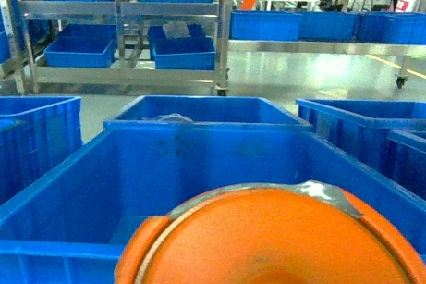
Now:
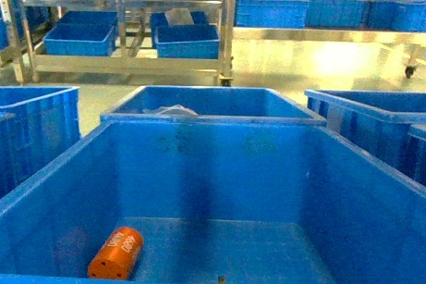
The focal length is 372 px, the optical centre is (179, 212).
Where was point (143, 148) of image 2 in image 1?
[144, 152]
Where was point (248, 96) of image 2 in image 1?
[241, 105]
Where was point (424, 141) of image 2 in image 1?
[402, 144]
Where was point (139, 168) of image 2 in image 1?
[139, 171]
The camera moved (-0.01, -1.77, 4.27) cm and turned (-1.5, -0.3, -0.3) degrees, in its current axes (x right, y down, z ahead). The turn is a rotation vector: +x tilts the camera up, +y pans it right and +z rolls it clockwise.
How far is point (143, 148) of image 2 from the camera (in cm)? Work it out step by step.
In image 1: (144, 152)
Lens distortion: small
With the camera's turn undone = (144, 152) rotated by (1.5, 0.3, 0.3) degrees = (146, 142)
Shift in y = 142 - 148 = -6 px, too small to triangulate
Depth ≈ 55.2 cm
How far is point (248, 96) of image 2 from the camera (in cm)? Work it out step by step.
In image 1: (241, 105)
Lens distortion: small
With the camera's turn undone = (241, 105) rotated by (1.5, 0.3, 0.3) degrees = (244, 95)
Shift in x = 244 - 248 = -4 px, too small to triangulate
Depth ≈ 97.9 cm
